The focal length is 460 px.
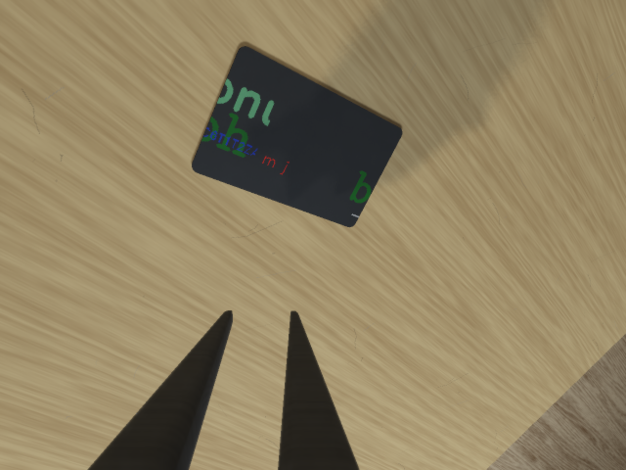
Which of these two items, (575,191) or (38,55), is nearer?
(38,55)

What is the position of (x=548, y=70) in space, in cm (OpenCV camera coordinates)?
(12.0, -8.4, 23.4)

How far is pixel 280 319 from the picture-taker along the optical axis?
0.786 ft

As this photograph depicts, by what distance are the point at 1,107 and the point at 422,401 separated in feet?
0.947

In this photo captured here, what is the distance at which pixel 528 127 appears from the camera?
0.805 ft

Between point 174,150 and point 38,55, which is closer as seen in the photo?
point 38,55

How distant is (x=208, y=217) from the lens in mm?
201

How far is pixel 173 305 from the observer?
0.700ft

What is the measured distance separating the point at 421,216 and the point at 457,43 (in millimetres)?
86

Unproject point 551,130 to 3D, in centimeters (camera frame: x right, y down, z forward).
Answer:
(13.1, -5.7, 25.2)

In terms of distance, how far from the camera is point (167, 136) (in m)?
0.180

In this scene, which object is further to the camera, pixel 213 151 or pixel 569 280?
pixel 569 280

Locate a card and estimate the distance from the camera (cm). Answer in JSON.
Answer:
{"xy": [293, 141], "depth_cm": 19.9}

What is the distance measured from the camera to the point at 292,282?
0.763ft

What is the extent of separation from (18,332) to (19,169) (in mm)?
71

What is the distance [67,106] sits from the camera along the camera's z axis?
6.45 inches

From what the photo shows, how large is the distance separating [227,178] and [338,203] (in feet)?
0.184

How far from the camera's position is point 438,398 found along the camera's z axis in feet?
1.049
